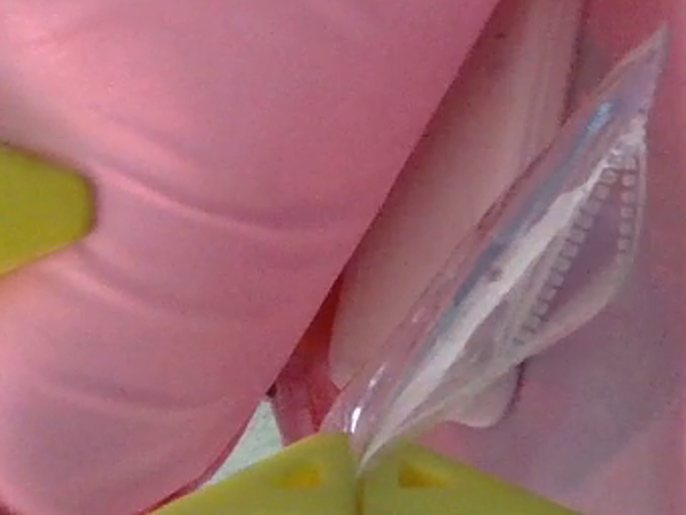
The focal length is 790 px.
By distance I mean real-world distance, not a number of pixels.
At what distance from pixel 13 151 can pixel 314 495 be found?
0.461 feet

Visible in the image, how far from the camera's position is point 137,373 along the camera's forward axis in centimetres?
22.0

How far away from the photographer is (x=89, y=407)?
21.9 cm

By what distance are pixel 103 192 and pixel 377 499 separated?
13.8 cm

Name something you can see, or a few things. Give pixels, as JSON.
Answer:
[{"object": "clear plastic packet", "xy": [530, 268]}]

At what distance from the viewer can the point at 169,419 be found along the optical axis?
0.773ft

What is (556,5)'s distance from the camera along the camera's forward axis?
0.911 ft

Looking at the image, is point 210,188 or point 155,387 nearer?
point 210,188

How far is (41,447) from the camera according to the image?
8.55 inches

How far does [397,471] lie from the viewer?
8.2cm

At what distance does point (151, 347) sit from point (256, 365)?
0.040m

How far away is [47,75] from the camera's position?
7.14 inches

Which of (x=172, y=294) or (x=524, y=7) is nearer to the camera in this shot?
(x=172, y=294)

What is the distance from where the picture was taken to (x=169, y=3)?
0.179 m

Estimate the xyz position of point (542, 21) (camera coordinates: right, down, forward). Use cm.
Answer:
(7.2, -8.6, 27.9)

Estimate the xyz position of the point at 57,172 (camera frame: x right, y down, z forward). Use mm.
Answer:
(-69, -21, 188)

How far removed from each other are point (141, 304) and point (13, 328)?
0.106 feet

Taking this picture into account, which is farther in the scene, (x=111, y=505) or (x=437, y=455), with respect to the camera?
(x=111, y=505)
